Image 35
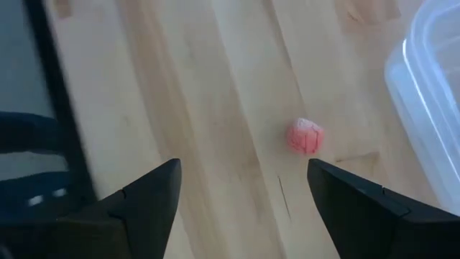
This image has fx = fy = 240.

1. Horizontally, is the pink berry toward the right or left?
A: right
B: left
A
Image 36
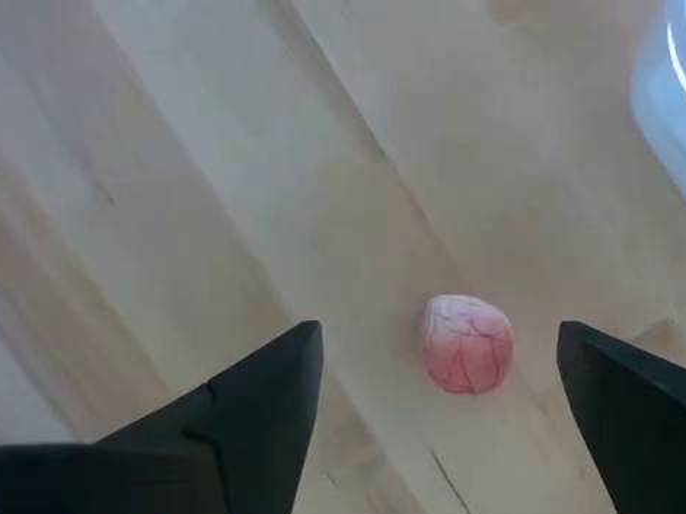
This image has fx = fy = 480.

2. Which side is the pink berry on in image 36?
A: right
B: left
A
